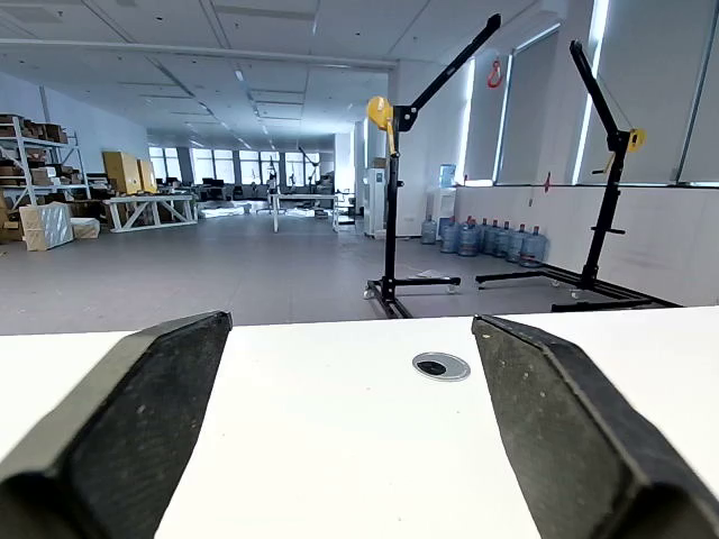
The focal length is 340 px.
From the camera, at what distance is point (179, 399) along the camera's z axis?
7.2 centimetres

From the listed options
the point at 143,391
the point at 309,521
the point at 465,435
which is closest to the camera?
the point at 143,391

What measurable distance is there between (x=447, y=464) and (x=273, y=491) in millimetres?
116

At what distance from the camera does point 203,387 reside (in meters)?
0.083

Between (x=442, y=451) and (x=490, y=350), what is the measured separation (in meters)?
0.186

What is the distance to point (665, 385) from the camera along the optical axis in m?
0.332

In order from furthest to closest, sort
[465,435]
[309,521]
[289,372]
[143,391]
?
[289,372]
[465,435]
[309,521]
[143,391]

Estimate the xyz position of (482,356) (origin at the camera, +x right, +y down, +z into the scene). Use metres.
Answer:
(0.034, 0.017, 0.093)

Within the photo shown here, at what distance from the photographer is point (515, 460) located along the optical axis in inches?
2.99

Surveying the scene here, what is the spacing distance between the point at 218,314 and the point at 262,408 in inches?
8.62

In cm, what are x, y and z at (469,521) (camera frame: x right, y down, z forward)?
(6.3, 13.0, 19.6)

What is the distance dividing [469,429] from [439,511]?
0.264ft

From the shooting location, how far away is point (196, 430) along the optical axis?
0.079 metres

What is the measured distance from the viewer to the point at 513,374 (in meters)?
0.077

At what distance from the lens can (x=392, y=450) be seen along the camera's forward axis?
0.245 metres

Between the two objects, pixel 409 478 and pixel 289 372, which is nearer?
pixel 409 478

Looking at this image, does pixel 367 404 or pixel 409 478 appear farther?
pixel 367 404

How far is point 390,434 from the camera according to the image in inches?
10.26

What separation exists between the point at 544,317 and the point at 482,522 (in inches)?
14.51

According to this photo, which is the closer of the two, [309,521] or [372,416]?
[309,521]

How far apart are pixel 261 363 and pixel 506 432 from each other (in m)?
0.310

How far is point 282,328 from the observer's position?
43.7 centimetres

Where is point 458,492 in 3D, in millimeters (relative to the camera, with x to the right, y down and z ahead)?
(62, 124, 214)
